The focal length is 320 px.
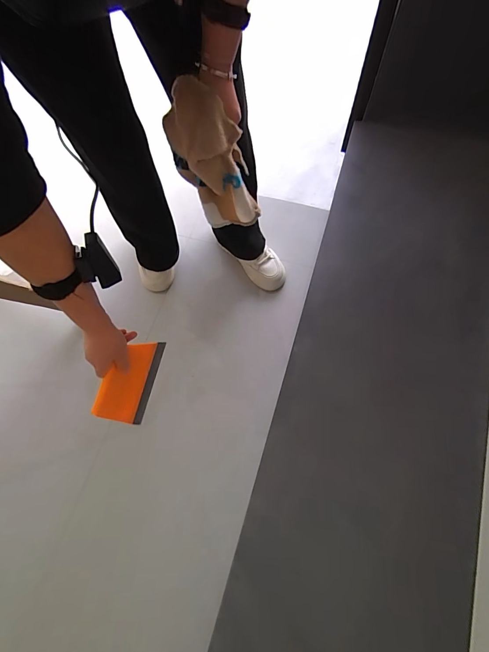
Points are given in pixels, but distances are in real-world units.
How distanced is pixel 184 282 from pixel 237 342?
252 millimetres

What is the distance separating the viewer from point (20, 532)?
1038mm

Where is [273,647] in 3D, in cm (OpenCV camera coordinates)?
(4.3, 46.8, 46.7)

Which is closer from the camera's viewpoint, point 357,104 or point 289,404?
point 289,404

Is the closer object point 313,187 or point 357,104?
point 357,104

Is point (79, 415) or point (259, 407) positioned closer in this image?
point (259, 407)

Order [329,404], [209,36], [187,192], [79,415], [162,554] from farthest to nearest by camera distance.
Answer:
[79,415]
[187,192]
[162,554]
[329,404]
[209,36]

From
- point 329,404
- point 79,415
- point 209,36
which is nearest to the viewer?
point 209,36

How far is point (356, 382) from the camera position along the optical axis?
1.925ft

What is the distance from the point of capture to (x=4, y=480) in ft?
3.565

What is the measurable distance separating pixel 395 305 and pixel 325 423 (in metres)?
0.274

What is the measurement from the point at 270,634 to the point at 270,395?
20.93 inches

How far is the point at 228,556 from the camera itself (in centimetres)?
79.8

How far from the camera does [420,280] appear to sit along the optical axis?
0.635m

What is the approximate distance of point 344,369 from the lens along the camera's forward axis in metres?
0.591

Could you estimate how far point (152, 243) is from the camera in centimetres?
91.0

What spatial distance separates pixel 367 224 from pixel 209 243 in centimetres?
52.0

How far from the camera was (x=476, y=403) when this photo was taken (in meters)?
0.557

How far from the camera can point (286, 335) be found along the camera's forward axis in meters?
1.002

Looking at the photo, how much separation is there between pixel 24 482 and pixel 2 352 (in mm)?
464

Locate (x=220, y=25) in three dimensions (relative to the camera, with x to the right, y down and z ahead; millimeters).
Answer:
(-31, -395, 421)

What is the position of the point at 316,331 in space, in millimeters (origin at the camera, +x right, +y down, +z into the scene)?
(138, 10, 612)

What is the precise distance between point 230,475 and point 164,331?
449mm
